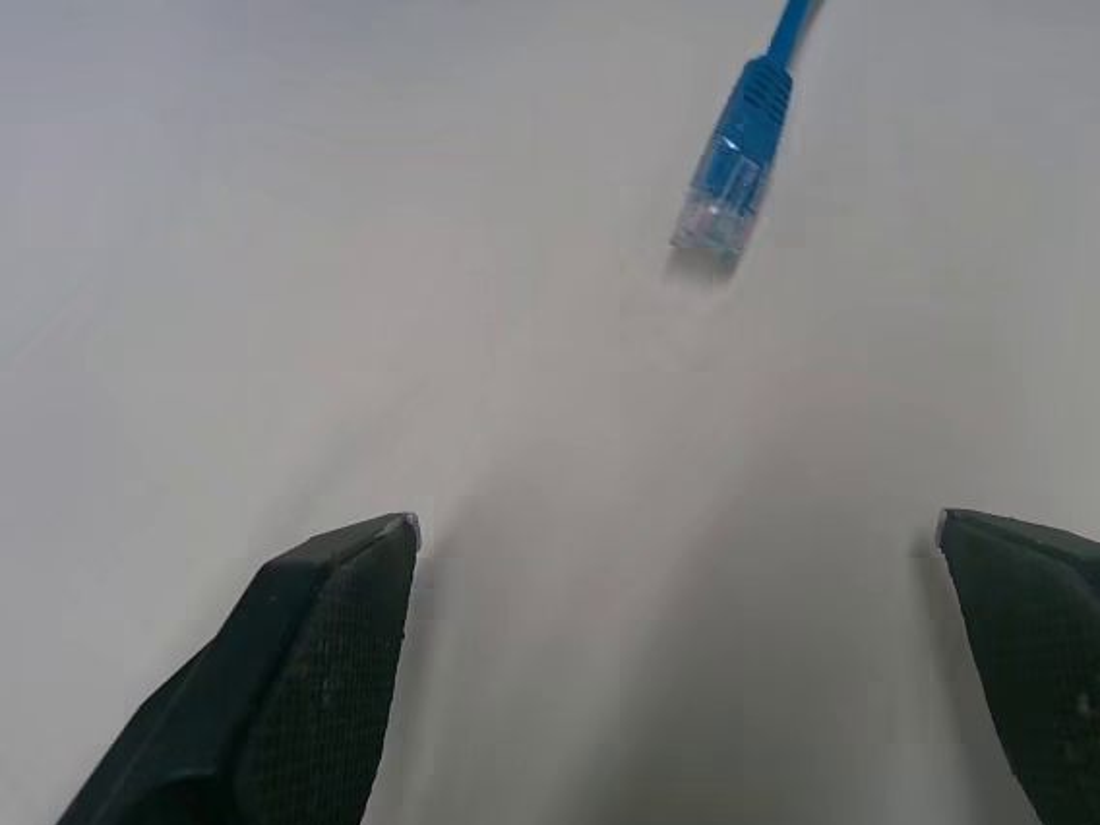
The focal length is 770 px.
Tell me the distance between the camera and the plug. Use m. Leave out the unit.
0.132
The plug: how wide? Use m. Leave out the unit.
0.012
